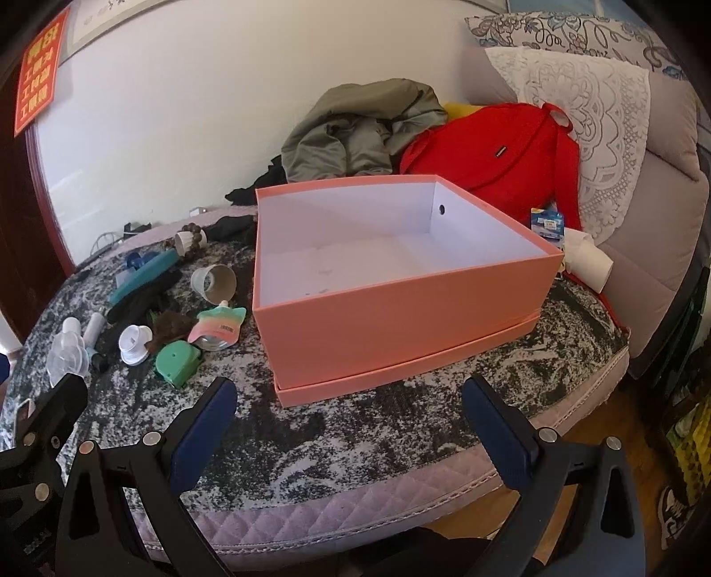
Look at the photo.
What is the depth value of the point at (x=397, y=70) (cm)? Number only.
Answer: 68.6
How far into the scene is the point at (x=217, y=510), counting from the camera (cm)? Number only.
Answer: 17.2
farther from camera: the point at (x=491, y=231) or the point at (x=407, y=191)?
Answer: point at (x=407, y=191)
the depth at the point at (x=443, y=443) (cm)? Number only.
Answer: 22.9
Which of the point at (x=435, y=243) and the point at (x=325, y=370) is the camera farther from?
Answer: point at (x=435, y=243)
